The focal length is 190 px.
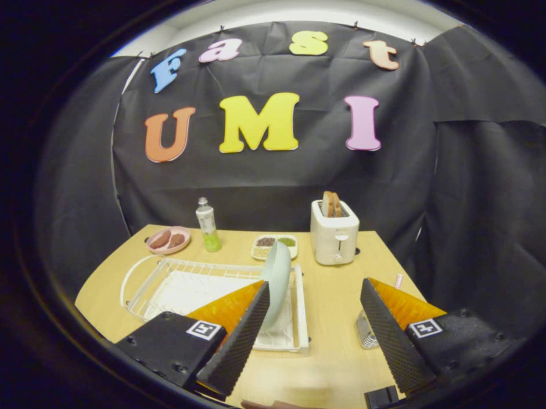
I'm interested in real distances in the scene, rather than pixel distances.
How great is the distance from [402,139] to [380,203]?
400 mm

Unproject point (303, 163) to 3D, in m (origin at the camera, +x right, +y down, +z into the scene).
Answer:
(0.129, -0.210, 0.804)

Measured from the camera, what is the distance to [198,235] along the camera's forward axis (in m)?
0.81

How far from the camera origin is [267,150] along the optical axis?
80.2 cm

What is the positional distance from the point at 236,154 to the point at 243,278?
598 mm

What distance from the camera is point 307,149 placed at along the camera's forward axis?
784 millimetres

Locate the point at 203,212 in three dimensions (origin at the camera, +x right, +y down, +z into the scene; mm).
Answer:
(-248, 30, 625)

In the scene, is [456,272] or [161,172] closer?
[456,272]

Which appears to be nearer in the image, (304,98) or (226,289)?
(226,289)

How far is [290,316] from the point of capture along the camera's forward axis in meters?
0.35

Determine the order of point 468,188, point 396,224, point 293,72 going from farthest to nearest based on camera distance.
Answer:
point 396,224 > point 293,72 > point 468,188

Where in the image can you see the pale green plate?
(276, 281)

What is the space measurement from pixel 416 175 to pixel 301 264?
758mm

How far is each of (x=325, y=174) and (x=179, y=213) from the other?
2.577 ft

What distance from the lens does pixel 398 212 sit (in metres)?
0.81

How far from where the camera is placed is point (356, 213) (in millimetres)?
846

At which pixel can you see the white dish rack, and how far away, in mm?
(171, 287), 439 mm

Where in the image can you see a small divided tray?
(265,242)

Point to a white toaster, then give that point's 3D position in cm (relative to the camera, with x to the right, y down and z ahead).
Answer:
(335, 235), at (17.9, 10.3, 51.6)

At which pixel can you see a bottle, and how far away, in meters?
[208,226], 0.648 meters

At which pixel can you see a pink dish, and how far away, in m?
[168,239], 0.720 m

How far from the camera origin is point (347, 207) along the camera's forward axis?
1.964 feet

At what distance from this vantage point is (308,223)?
0.89m
